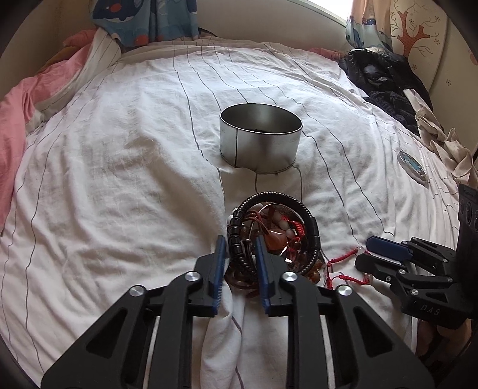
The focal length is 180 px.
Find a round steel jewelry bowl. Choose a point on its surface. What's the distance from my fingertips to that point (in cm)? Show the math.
Where the fingertips would meet: pixel (237, 243), depth: about 13.1 cm
Round steel jewelry bowl: pixel (259, 135), depth: about 17.3 cm
Ahead = object depth - fingertip depth = 17.3 - 13.1 = 4.2 cm
Right of the fingertips: about 2.2 cm
Down from the fingertips: about -9.3 cm
Distance = sqrt(ahead^2 + right^2 + down^2) = sqrt(4.2^2 + 2.2^2 + (-9.3)^2) = 10.4 cm
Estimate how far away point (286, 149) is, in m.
0.190
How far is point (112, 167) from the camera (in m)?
0.164
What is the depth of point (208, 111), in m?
0.282
